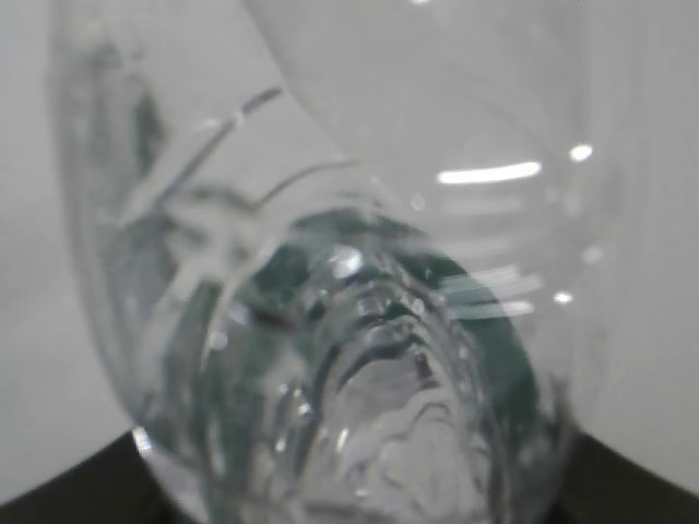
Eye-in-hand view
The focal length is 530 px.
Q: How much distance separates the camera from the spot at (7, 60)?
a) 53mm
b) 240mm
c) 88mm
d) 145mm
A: b
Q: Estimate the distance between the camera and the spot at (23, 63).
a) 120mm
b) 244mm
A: b
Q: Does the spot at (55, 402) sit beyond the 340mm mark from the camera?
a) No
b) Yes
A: a
